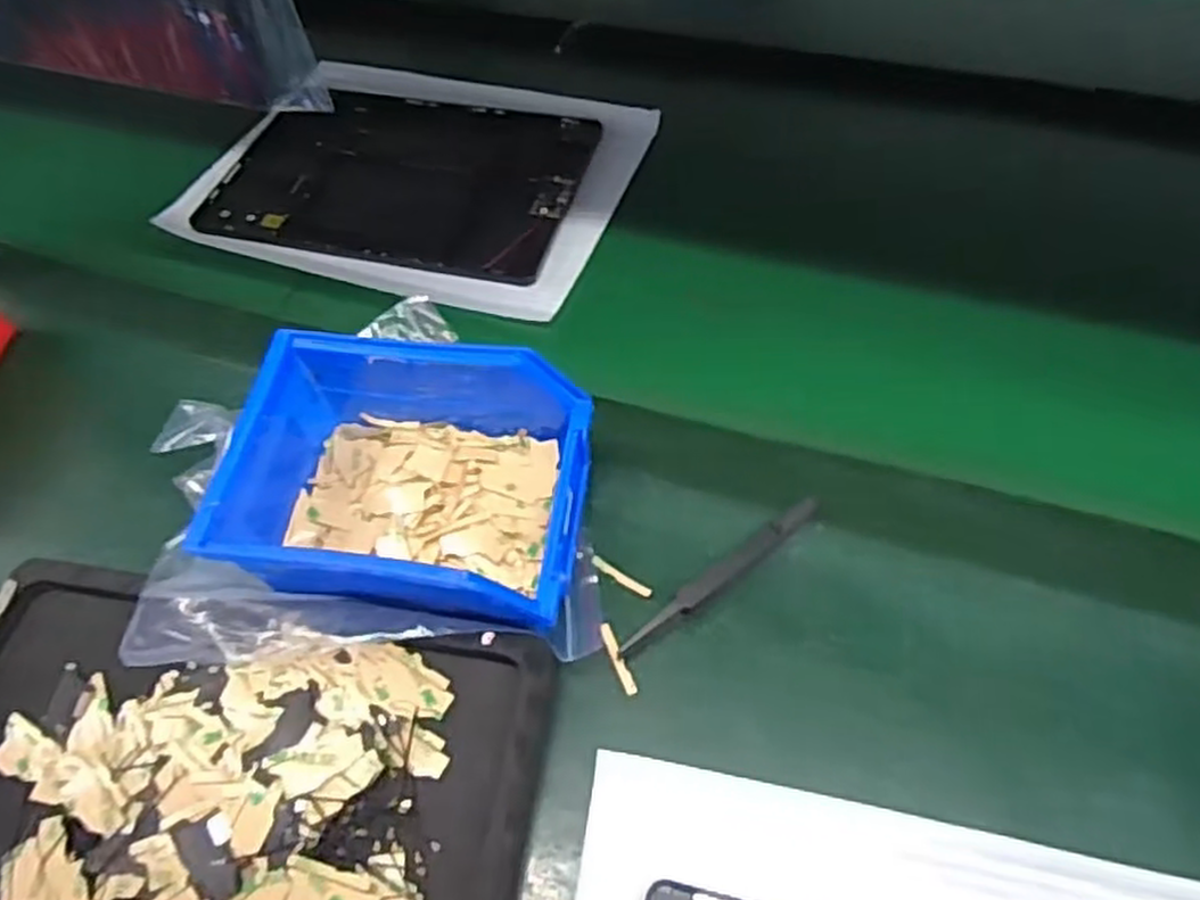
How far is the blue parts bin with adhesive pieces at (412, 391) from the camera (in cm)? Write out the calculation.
Opposite edges: (227, 447), (585, 506)
True span across the view ≈ 16.2 cm
Apparent span = √((585 − 227)² + (506 − 447)²) = 363 px
Focal length ≈ 840 px
Depth = focal length × true span / apparent span = 840 × 16.2 / 363 = 37.5 cm
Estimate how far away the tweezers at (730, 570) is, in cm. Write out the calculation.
Opposite edges: (619, 655), (817, 502)
True span across the view ≈ 11.0 cm
Apparent span = √((817 − 619)² + (655 − 502)²) = 250 px
Depth = focal length × true span / apparent span = 840 × 11.0 / 250 = 37.0 cm
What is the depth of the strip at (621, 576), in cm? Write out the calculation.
Opposite edges: (592, 560), (651, 598)
True span across the view ≈ 3.1 cm
Apparent span = √((651 − 592)² + (598 − 560)²) = 70 px
Depth = focal length × true span / apparent span = 840 × 3.1 / 70 = 37.2 cm
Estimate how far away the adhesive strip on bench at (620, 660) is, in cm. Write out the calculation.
Opposite edges: (601, 624), (634, 697)
True span across the view ≈ 3.3 cm
Apparent span = √((634 − 601)² + (697 − 624)²) = 80 px
Depth = focal length × true span / apparent span = 840 × 3.3 / 80 = 34.6 cm
